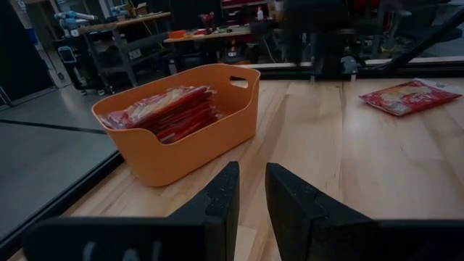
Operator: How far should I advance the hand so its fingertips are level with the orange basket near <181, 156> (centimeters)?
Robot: Close to 22.9 centimeters.
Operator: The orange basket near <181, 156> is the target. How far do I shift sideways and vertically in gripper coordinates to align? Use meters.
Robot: The gripper should go 0.091 meters to the left and 0.101 meters down.
